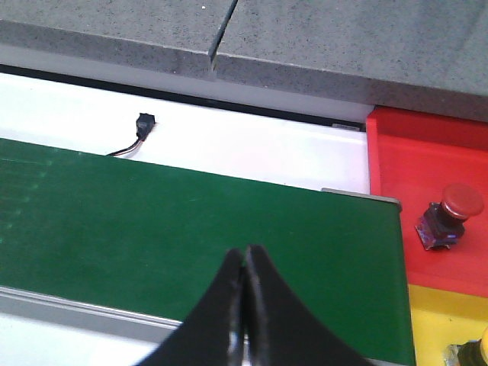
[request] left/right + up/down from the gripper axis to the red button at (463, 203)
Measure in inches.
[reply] right: 8.2 in, down: 3.3 in
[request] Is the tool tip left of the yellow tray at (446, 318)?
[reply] yes
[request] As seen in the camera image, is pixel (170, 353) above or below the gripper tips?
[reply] below
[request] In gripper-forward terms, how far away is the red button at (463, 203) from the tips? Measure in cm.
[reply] approximately 23.5 cm
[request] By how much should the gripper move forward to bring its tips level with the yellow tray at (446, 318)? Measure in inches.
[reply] approximately 7.8 in
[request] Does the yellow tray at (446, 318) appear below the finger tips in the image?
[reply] yes
